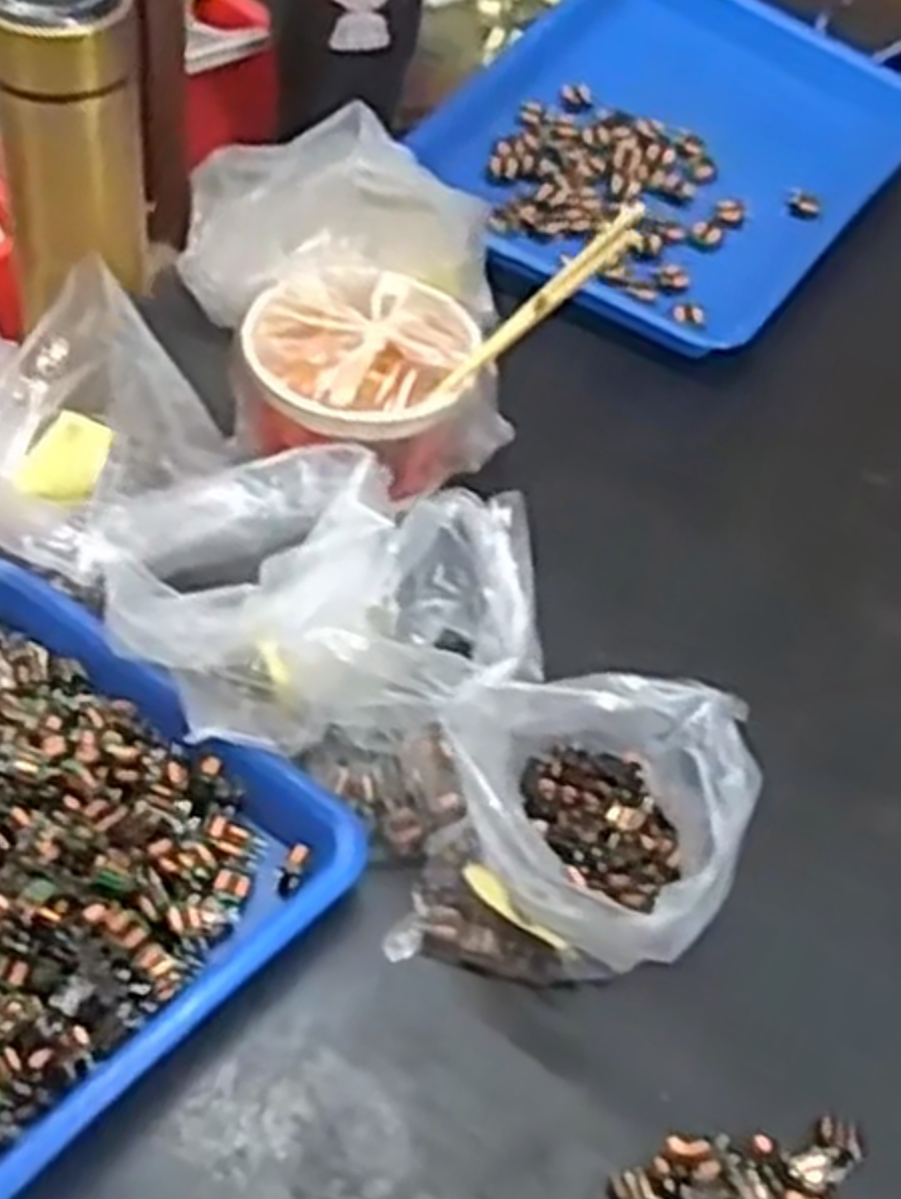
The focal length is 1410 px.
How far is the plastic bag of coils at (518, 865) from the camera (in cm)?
56.4
